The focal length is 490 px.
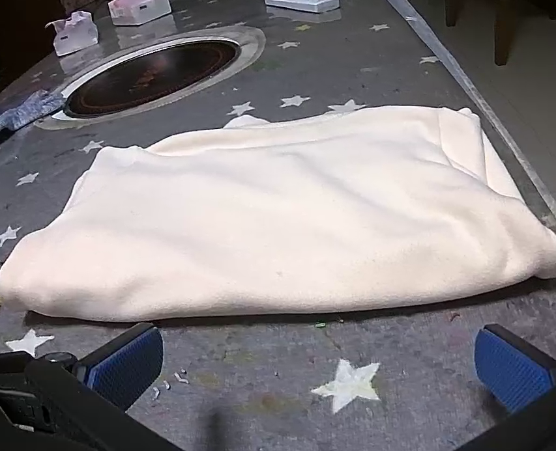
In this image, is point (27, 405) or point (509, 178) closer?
point (27, 405)

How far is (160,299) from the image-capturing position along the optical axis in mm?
221

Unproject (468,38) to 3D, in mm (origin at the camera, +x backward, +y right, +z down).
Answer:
(-2406, 1050, -1043)

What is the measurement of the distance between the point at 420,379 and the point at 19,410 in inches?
5.76

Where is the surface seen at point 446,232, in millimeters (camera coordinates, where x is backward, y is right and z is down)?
(-205, 74, 3)

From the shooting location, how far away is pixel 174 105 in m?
0.47

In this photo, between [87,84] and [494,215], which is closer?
[494,215]

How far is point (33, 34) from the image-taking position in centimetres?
348.5

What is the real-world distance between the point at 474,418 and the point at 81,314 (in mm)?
189

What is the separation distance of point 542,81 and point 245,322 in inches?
83.61

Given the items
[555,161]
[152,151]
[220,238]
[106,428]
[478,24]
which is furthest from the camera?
[478,24]

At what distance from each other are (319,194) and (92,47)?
0.74 meters

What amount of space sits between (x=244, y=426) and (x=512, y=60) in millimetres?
2411

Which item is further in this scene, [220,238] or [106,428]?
[220,238]

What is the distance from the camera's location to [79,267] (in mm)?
233

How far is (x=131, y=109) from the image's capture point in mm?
497

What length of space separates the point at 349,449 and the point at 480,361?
6.2cm

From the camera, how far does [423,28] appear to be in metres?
0.54

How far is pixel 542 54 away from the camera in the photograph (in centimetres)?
210.0

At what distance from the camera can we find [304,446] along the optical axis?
167mm

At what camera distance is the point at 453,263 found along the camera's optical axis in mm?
197

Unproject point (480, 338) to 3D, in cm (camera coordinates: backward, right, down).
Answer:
(-13.0, 5.8, 3.3)

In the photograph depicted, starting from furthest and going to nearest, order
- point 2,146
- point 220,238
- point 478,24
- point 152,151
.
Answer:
point 478,24
point 2,146
point 152,151
point 220,238
